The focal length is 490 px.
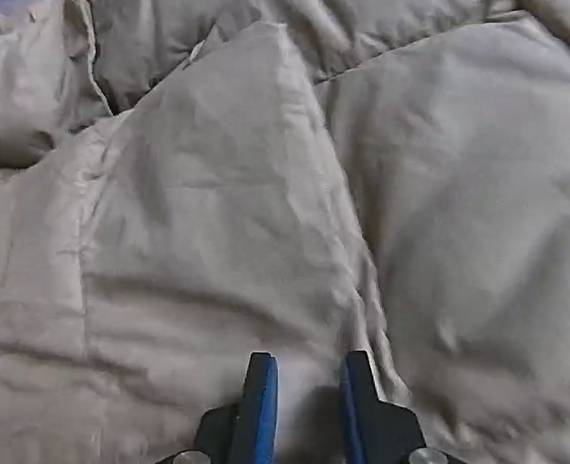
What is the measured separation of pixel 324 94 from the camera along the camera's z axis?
15.2cm

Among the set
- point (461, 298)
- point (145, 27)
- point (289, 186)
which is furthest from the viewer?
point (145, 27)

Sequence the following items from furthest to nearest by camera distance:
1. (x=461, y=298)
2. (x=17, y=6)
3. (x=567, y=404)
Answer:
(x=17, y=6) > (x=461, y=298) > (x=567, y=404)

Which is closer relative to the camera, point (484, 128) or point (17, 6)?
point (484, 128)

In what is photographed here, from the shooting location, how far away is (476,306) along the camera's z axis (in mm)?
110

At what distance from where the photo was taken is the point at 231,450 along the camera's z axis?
0.274ft

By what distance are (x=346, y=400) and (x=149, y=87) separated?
148mm

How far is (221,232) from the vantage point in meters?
0.143

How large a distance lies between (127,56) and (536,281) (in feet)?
0.560

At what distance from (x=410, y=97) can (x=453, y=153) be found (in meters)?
0.023

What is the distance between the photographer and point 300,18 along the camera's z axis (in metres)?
0.162

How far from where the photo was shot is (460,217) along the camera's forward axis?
0.392 feet

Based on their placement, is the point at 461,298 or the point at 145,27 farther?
the point at 145,27

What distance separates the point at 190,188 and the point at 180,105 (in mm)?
34

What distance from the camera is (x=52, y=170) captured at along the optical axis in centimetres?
19.5

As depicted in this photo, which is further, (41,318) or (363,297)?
(41,318)

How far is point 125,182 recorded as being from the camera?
0.559ft

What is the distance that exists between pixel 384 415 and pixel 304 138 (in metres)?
0.081

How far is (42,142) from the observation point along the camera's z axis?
0.210m

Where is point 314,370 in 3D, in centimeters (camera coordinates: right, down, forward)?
(0.7, 3.5, 12.1)

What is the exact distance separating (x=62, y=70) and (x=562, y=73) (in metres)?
0.204

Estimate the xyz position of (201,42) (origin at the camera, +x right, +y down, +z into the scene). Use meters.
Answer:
(-0.033, -0.074, 0.183)

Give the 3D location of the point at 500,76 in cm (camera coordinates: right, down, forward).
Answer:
(6.1, -4.5, 12.7)
